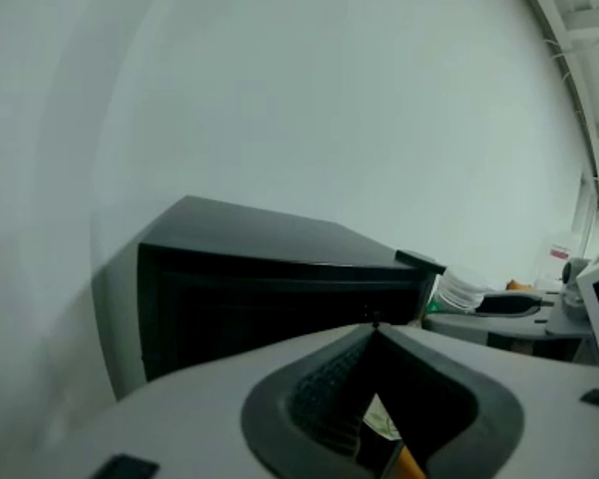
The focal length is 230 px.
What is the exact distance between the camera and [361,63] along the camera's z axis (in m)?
0.513

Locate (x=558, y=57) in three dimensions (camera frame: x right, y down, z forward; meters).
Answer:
(1.996, -1.494, 0.773)

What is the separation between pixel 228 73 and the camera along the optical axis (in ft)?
1.452

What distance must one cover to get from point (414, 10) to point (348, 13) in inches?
11.04

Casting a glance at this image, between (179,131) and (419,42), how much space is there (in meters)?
0.753

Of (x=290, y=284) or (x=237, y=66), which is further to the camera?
(x=237, y=66)

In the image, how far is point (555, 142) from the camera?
1012 millimetres

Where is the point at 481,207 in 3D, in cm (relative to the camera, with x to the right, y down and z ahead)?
(81.3, -13.5, 83.5)

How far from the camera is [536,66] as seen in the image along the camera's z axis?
2.439ft

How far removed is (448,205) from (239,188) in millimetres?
737

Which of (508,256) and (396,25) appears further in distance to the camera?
(508,256)

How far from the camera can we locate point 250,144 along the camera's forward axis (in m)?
0.507

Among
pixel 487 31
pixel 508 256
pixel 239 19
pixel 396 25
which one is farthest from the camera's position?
pixel 508 256

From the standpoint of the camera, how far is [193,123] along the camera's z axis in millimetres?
457

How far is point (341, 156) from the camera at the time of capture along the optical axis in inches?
22.78

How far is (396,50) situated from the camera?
52.1cm

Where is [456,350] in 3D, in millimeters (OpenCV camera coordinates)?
(53, 42, 68)

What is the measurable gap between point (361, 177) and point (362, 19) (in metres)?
0.465

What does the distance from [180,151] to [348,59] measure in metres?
0.468

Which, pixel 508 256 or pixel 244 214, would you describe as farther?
pixel 508 256

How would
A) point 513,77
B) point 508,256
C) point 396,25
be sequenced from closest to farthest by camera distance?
point 396,25 → point 513,77 → point 508,256

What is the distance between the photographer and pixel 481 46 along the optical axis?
59.6cm

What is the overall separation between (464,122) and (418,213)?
1.411 feet
